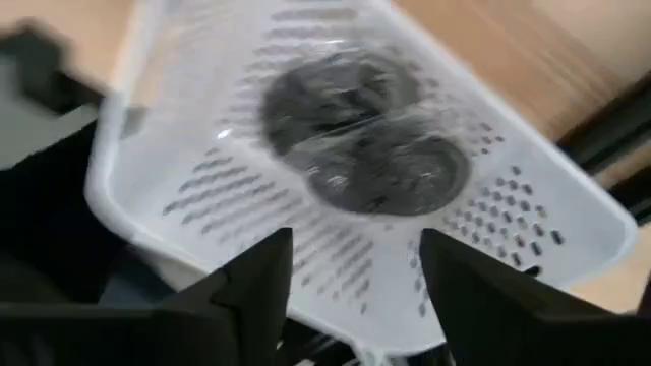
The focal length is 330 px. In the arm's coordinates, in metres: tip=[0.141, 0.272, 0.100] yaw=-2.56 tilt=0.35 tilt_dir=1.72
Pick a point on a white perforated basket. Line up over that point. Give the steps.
White perforated basket: pixel (190, 192)
Where the gripper would land: (372, 108)
Offset right in the image ≈ -0.095 m
Offset up in the image ≈ -0.035 m
Image right, in the arm's axes = (cos(yaw), sin(yaw)) = (cos(-2.56), sin(-2.56)) = (-0.836, -0.549)
Image up, in the arm's axes = (-sin(yaw), cos(yaw)) = (0.549, -0.836)
Move = offset right × image right + offset up × image up = -0.095 × (-0.836, -0.549) + (-0.035) × (0.549, -0.836) = (0.060, 0.081) m
New position = tip + move = (0.141, 0.272) + (0.060, 0.081) = (0.201, 0.353) m
Distance to move = √(0.060² + 0.081²) = 0.101 m
Lined up already (within 0.02 m)? 0.101 ≥ 0.02, so no
